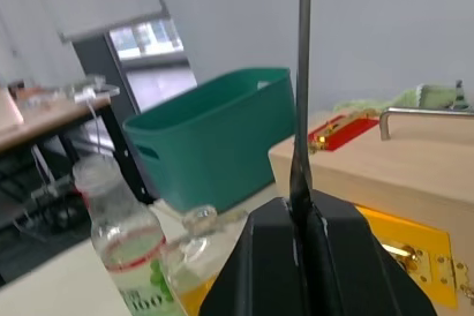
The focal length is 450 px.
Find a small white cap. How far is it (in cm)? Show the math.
Position in the image: (97, 173)
Endpoints: (75, 182), (118, 166)
Apparent size = √((118 − 75)² + (182 − 166)²) = 46 px
Real size ≈ 3.9 cm
Distance = focal length × real size / apparent size = 450 × 3.9 / 46 = 38.2 cm
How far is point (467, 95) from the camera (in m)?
0.598
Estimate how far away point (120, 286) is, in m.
0.430
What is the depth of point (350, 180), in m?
0.388
